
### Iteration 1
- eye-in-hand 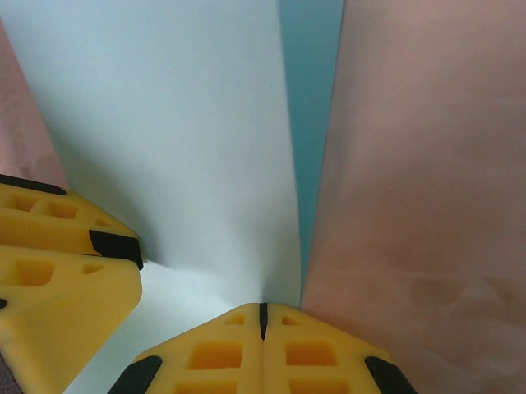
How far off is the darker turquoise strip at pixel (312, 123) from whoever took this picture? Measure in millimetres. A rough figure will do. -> 71 millimetres
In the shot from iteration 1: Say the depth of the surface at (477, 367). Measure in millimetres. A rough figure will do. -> 68 millimetres
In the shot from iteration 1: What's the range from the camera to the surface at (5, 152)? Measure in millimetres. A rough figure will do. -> 153 millimetres

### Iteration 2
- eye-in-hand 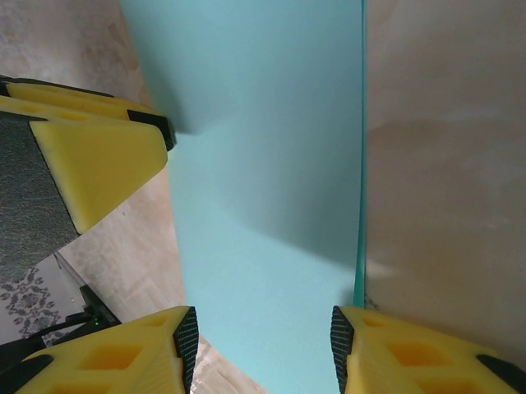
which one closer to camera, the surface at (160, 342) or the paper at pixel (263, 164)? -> the surface at (160, 342)

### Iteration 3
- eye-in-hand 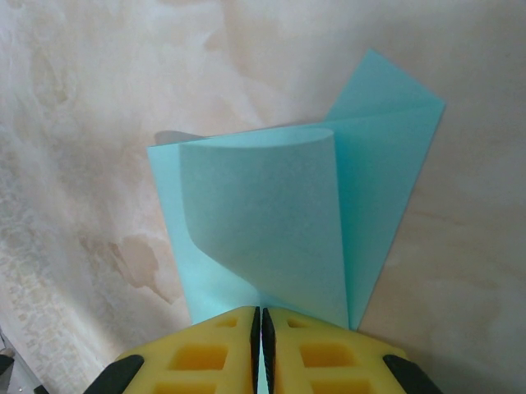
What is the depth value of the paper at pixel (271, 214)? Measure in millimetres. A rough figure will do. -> 77 millimetres

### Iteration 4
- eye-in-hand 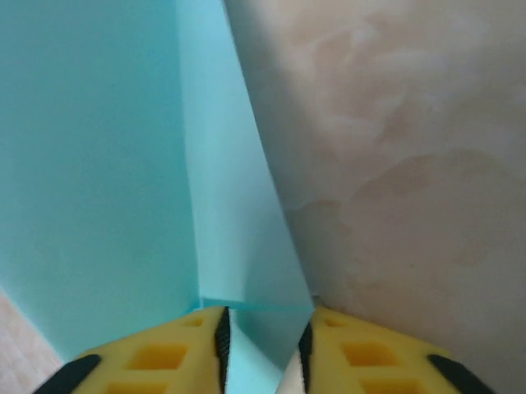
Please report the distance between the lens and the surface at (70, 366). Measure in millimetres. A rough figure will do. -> 61 millimetres
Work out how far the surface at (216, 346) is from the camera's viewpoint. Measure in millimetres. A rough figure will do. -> 81 millimetres
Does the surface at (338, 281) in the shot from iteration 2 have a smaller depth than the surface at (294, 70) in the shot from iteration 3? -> no
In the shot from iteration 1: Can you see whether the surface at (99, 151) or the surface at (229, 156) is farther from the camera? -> the surface at (99, 151)
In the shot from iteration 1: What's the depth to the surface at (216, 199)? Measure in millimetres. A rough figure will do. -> 90 millimetres
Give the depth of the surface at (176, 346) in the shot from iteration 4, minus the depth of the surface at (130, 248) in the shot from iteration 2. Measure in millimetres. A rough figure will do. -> -171 millimetres
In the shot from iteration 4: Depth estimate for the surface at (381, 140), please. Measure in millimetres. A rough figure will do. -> 75 millimetres
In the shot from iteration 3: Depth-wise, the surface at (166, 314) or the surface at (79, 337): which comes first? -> the surface at (166, 314)
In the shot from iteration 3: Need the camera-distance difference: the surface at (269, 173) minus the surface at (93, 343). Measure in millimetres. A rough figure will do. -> -143 millimetres
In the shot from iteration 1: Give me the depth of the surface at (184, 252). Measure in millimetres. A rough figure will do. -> 103 millimetres
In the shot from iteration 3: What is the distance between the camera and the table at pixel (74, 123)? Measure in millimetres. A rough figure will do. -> 135 millimetres
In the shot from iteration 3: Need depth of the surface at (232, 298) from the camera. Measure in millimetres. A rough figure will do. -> 99 millimetres
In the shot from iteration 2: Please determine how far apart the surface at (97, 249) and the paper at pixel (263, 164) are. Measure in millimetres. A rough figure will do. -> 288 millimetres
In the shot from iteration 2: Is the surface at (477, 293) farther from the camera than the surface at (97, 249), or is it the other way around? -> the surface at (97, 249)
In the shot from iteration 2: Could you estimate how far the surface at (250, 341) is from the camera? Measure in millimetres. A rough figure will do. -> 153 millimetres
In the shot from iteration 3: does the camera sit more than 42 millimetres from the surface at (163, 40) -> yes
